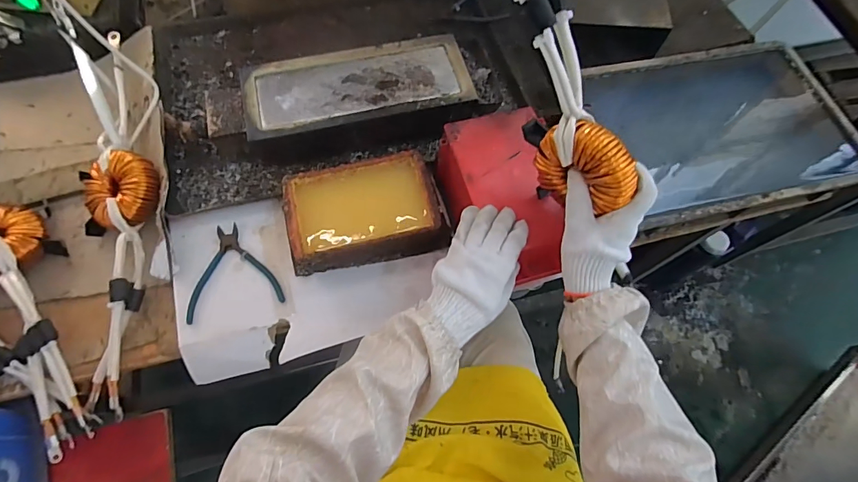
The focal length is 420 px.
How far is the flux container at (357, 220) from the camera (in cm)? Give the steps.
Edges: (286, 232), (441, 199)
Actual size across the line of sight ≈ 22.8 cm
Apparent size = √((441 − 286)² + (232 − 199)²) = 158 px
Depth = focal length × actual size / apparent size = 420 × 22.8 / 158 = 60.6 cm
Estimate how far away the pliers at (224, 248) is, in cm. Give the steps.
Edges: (236, 223), (187, 324)
Actual size across the line of sight ≈ 15.8 cm
Apparent size = √((236 − 187)² + (324 − 223)²) = 112 px
Depth = focal length × actual size / apparent size = 420 × 15.8 / 112 = 59.2 cm
